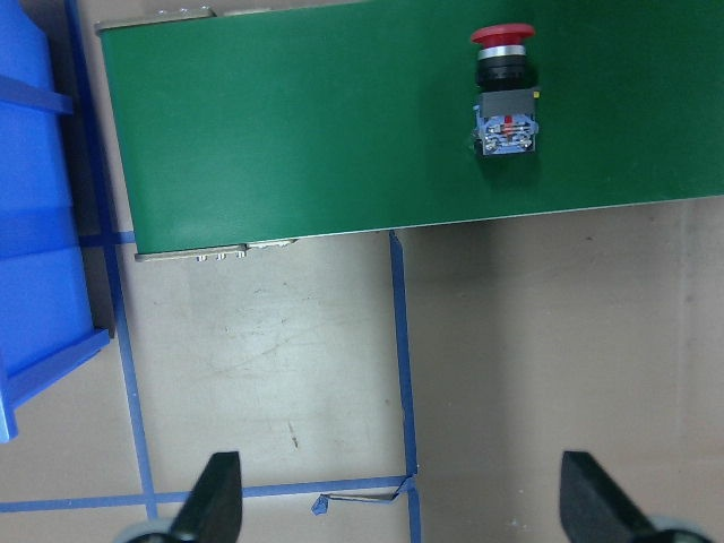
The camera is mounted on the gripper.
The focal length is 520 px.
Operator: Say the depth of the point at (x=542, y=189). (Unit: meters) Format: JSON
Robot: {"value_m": 0.361}
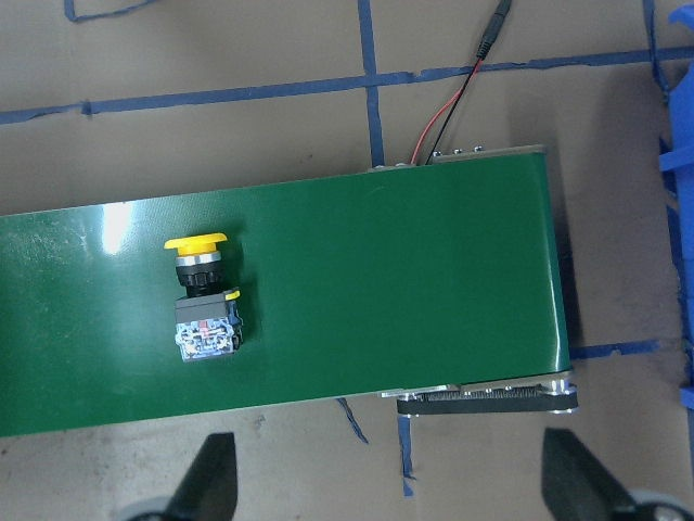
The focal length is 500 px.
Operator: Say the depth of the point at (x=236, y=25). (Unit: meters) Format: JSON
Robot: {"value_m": 0.417}
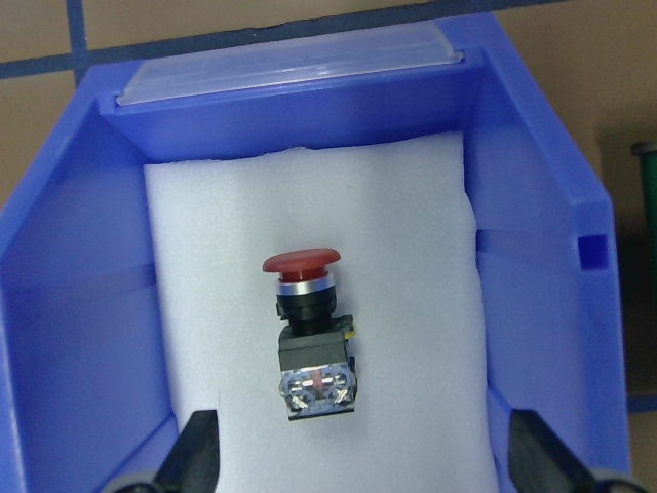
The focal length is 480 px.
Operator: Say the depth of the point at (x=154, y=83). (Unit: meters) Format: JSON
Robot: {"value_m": 0.225}
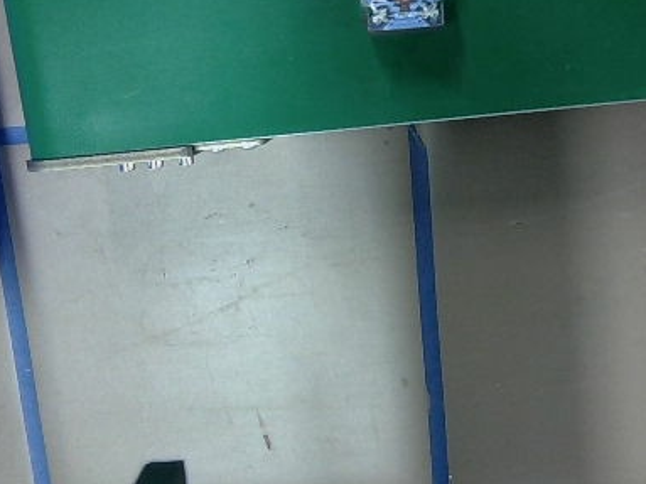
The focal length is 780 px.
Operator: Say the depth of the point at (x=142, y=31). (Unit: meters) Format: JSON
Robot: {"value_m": 0.362}
